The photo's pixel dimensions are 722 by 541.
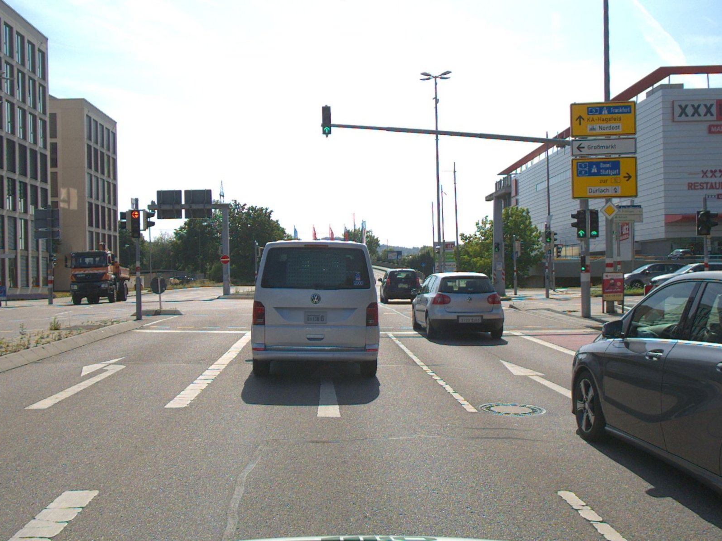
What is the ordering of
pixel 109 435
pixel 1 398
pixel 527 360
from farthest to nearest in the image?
pixel 527 360 → pixel 1 398 → pixel 109 435

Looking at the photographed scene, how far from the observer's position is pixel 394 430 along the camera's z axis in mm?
7124

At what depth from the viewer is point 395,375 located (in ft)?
35.6

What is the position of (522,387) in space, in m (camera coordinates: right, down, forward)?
(2.15, 1.49, 9.78)

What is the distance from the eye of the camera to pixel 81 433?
6.77m

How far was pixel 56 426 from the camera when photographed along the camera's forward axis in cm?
714

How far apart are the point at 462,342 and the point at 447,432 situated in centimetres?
868

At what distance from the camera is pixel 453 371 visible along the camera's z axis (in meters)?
11.4

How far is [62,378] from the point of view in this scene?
33.3 ft

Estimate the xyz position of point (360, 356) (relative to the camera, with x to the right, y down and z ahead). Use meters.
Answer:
(-0.01, 1.10, 9.72)

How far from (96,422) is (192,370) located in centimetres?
387

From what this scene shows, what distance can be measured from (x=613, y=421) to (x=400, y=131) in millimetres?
17292

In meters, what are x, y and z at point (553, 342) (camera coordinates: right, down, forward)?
(4.07, 1.46, 15.56)

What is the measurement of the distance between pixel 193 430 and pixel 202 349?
7.04 meters

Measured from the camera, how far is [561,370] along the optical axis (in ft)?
38.1

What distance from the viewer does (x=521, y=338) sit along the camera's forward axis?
1647 centimetres

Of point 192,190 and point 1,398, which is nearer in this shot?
point 1,398

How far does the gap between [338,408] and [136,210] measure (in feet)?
50.8

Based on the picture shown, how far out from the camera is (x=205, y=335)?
16.8m

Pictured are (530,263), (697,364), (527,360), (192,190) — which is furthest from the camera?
(530,263)

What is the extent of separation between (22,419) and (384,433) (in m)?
3.75

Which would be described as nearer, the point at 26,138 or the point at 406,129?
the point at 406,129

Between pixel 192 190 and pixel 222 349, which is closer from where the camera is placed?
pixel 222 349
